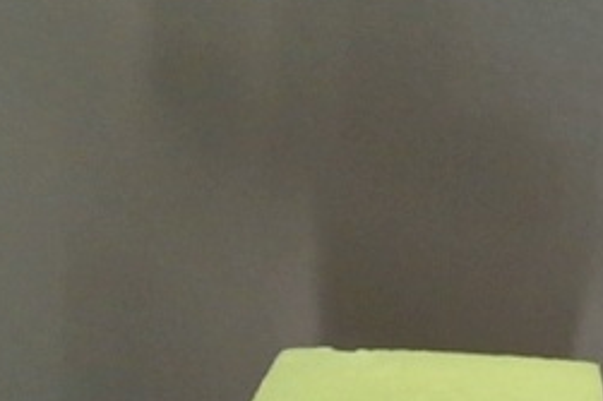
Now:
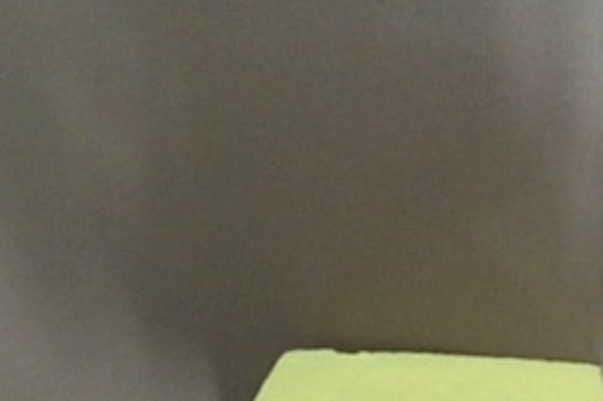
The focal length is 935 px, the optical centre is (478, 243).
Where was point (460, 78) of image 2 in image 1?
[293, 238]
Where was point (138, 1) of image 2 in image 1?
[91, 157]
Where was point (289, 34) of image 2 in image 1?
[186, 193]
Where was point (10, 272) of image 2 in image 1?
out of view
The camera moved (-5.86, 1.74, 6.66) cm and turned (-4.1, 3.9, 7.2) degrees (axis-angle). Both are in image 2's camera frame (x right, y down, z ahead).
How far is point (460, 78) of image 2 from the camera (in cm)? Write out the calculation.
In image 1: (293, 238)
Lens distortion: small
Corrected for the turn = (293, 238) rotated by (4.1, -3.9, -7.2) degrees = (222, 198)
Disparity in x = 222 - 460 = -238 px
Pixels from centre = 222 - 478 = -256 px
Depth = (focal length × move right - pixels from centre × move ahead) / disparity = (935 × (-5.86) - (-256) × 6.66) / (-238) = (-5479.1 - (-1704.96)) / (-238) = -3774.14 / (-238) = 15.9 cm
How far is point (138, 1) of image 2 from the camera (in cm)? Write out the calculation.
In image 1: (91, 157)
Lens distortion: small
Corrected for the turn = (91, 157) rotated by (4.1, -3.9, -7.2) degrees = (-1, 141)
Disparity in y = 141 - 1 = 140 px
Pixels from centre = 141 - 243 = -102 px
Depth = (focal length × move down - pixels from centre × move ahead) / disparity = (935 × 1.74 - (-102) × 6.66) / 140 = (1626.9 - (-679.32)) / 140 = 2306.22 / 140 = 16.5 cm
